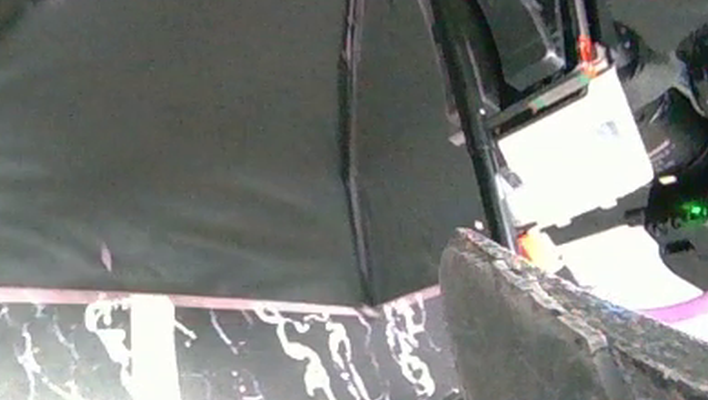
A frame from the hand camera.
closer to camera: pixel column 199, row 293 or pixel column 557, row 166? Pixel column 557, row 166.
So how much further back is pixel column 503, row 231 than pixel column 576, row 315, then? Approximately 8.7 in.
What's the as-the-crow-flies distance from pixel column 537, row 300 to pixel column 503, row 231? Approximately 8.6 in.
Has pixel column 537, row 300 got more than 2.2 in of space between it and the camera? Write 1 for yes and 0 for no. 1
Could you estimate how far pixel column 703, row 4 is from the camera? Approximately 22.3 in.
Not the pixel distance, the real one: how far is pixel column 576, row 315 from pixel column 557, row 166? Approximately 8.9 in.
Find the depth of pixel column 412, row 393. Approximately 29.4 in.
